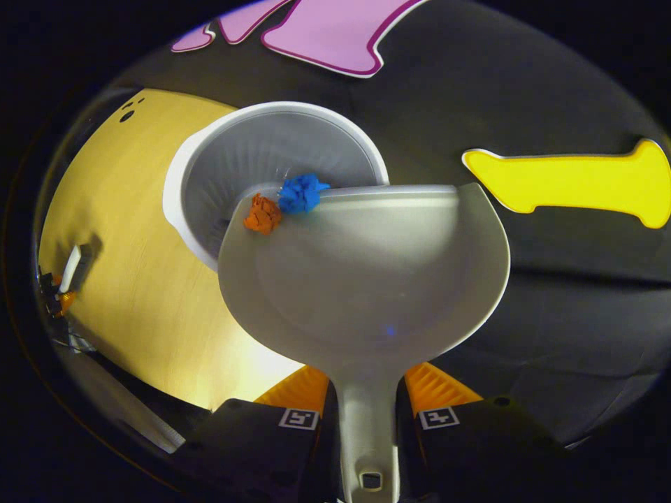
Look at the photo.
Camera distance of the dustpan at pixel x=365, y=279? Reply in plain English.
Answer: Along the camera's viewing axis, the dustpan at pixel x=365, y=279 is 17.4 cm out.
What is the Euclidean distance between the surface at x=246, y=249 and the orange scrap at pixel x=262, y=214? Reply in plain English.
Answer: The distance of the surface at x=246, y=249 from the orange scrap at pixel x=262, y=214 is about 3.7 cm.
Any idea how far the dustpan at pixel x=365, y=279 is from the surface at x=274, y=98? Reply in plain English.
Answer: Measured point to point, the dustpan at pixel x=365, y=279 and the surface at x=274, y=98 are 37.7 cm apart.
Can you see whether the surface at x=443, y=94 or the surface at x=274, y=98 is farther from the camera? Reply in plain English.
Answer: As for the surface at x=443, y=94 and the surface at x=274, y=98, the farther away is the surface at x=274, y=98.
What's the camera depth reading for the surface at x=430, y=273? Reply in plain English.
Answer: The z-distance from the camera to the surface at x=430, y=273 is 16.4 cm.
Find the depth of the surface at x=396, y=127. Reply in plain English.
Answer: The camera's distance to the surface at x=396, y=127 comes out to 24.9 cm.
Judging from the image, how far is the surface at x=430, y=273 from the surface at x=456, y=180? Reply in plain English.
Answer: In the real scene, the surface at x=430, y=273 and the surface at x=456, y=180 are separated by 22.0 cm, point to point.
